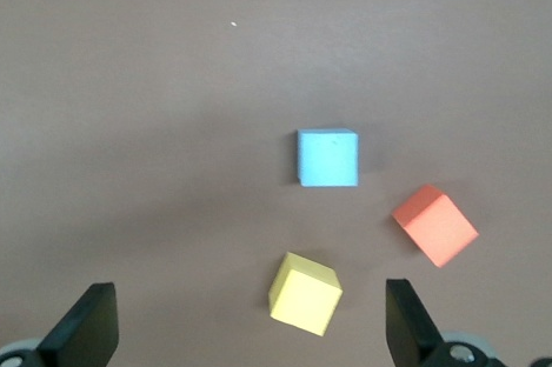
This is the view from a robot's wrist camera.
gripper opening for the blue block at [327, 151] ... 65 mm
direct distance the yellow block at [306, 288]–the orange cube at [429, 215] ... 162 mm
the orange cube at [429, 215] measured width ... 81 mm
